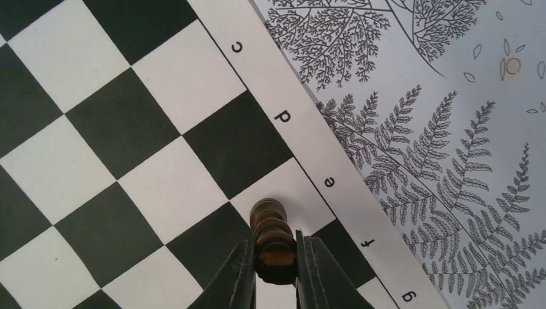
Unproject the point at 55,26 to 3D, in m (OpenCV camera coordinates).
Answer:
(-0.094, -0.056, 0.118)

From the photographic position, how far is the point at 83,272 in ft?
0.427

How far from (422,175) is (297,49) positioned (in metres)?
0.085

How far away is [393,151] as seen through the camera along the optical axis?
0.435 ft

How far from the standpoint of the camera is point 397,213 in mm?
136

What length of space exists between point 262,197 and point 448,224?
0.095 m

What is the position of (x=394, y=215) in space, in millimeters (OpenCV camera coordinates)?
(59, 29, 136)

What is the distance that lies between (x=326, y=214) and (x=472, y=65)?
9.9cm

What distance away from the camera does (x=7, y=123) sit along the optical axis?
12.1 centimetres

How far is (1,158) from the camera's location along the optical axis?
0.404 feet

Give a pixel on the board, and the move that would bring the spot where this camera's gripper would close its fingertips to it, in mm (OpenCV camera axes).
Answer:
[116,135], offset (-73, -44, 29)

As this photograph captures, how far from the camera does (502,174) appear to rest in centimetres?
13.6

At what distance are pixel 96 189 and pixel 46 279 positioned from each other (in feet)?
0.166

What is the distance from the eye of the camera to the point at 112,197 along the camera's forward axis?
0.127 meters

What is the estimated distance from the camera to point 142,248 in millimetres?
130
